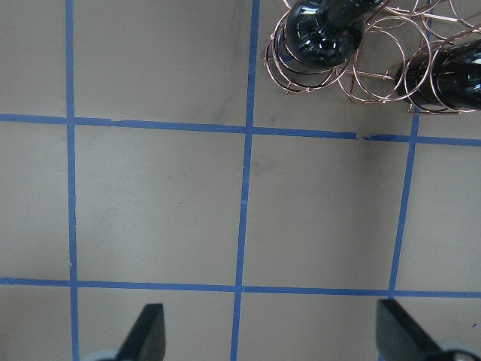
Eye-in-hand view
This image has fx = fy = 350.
Q1. From the wrist camera, does the bottle at 456,67 show up left or right of the gripper?
A1. right

Q2. Along the approach axis only, how far from the fingertips to the bottle at 456,67? Measure in mm.
A2. 200

Q3. In camera terms, does the TCP go up or down to point at the bottle at 456,67?
A3. up

